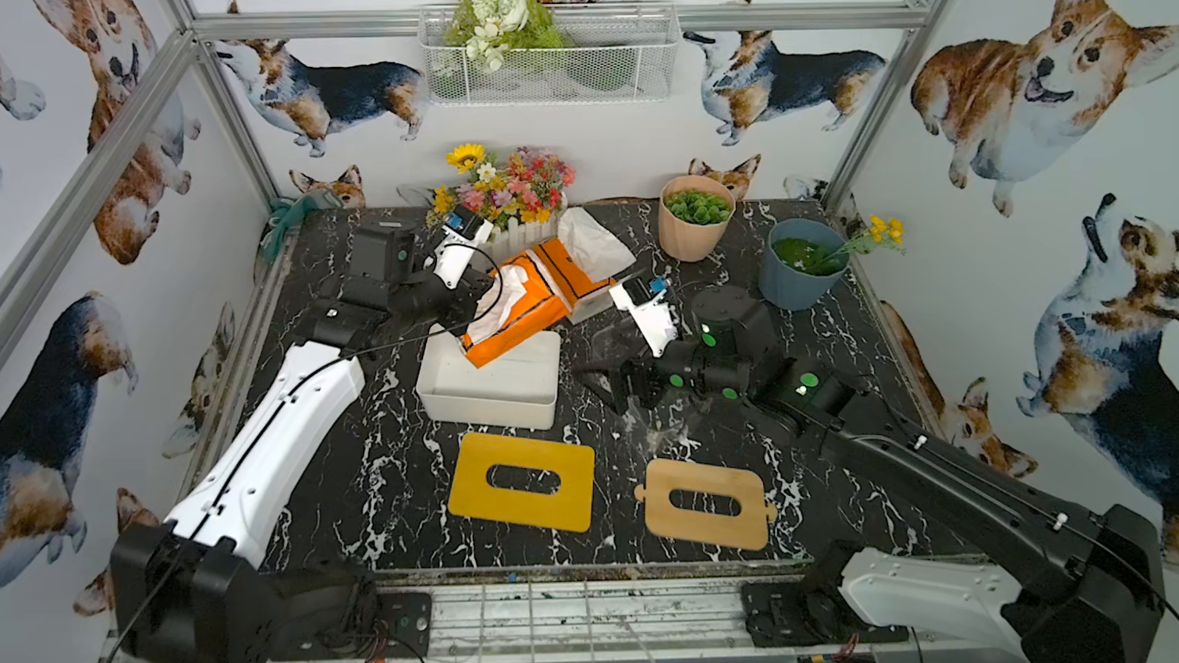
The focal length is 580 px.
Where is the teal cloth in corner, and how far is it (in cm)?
(285, 212), 120.8 cm
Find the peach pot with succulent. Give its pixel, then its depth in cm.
(694, 213), 103.9 cm
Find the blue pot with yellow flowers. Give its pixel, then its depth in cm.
(800, 263), 104.9 cm
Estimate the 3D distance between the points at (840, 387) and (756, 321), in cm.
9.9
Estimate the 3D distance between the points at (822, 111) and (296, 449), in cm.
107.4
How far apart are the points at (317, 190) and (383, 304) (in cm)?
73.1
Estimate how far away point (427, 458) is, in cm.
89.7
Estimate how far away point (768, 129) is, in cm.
114.5
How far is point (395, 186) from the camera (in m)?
1.234
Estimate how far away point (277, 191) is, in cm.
122.0
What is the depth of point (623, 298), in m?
0.648
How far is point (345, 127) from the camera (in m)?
1.124
